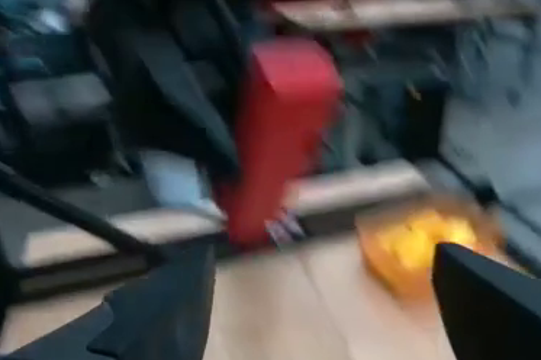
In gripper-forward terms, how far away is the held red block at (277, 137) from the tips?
Roughly 0.068 meters.
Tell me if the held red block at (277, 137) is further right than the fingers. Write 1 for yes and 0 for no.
0
